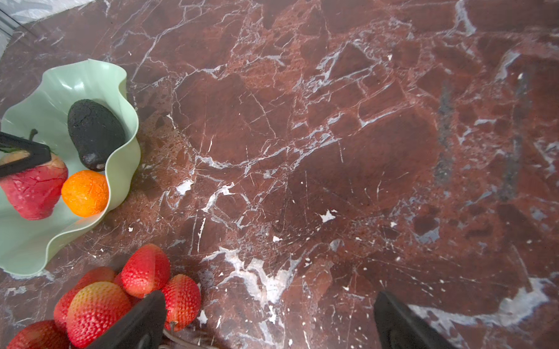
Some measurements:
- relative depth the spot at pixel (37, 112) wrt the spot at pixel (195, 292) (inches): 3.2
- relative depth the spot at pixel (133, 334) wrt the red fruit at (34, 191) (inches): -5.4
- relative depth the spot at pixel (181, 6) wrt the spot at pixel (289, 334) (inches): 6.6
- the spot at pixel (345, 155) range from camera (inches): 8.1
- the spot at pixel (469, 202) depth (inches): 6.8
